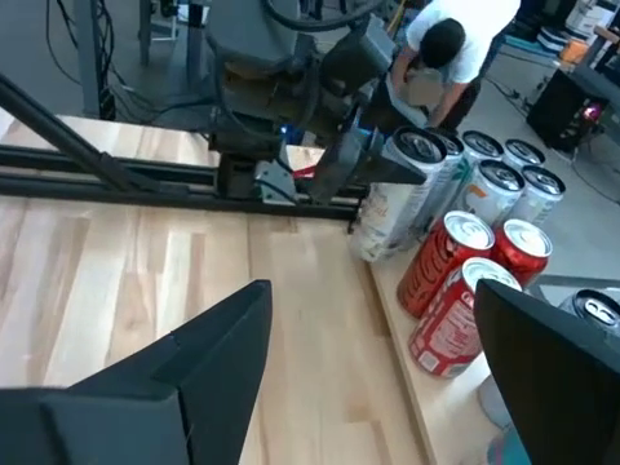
distance from the surface at (x=612, y=264) to the surface at (x=189, y=318)?
Options: 2.56 meters | 1.46 meters

2.56 meters

How far back from the lens is the surface at (x=342, y=368)?
Options: 0.24 meters | 0.13 meters | 0.46 meters | 0.87 meters

0.46 meters

Is the separation between the surface at (x=495, y=286) and the camera under 0.2 meters?
Options: Yes | No

Yes

How far is the surface at (x=175, y=48) from where the picture was taken?
Options: 2.70 meters | 20.80 meters | 5.33 meters | 10.53 meters

2.70 meters

Give the depth of the surface at (x=523, y=164) relative to the camera.
Options: 1.00 meters | 2.10 meters | 0.48 meters

0.48 meters

Check whether the distance from the camera to the surface at (x=612, y=264) exceeds 1 meter.
Options: No | Yes

Yes

Say the depth of the surface at (x=350, y=218).
Options: 0.64 meters | 0.38 meters

0.64 meters

